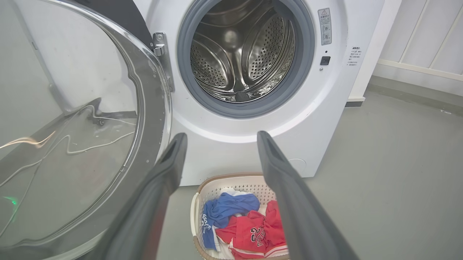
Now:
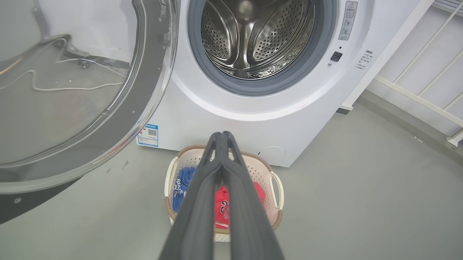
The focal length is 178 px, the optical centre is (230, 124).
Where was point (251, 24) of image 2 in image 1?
[240, 49]
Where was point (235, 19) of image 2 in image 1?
[224, 49]
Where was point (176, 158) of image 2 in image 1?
[197, 194]
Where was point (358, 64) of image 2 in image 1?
[349, 62]
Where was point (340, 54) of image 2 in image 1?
[328, 57]
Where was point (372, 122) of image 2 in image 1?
[389, 107]
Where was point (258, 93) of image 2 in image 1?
[260, 112]
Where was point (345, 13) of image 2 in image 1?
[320, 20]
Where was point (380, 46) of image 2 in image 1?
[365, 39]
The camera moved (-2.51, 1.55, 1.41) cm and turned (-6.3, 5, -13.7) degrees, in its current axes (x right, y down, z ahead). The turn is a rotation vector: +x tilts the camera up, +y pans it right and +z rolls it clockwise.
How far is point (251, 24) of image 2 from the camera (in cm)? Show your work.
Same point in image 1: (240, 49)
Lens distortion: small
With the camera's turn undone = (240, 49) rotated by (6.3, -5, 13.7) degrees = (245, 28)
Shift in x = 245 - 251 = -6 px, too small to triangulate
Estimated depth ≈ 74.5 cm
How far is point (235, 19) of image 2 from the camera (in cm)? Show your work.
Same point in image 1: (224, 49)
Lens distortion: small
With the camera's turn undone = (224, 49) rotated by (6.3, -5, 13.7) degrees = (229, 24)
Shift in x = 229 - 235 = -6 px, too small to triangulate
Estimated depth ≈ 71.7 cm
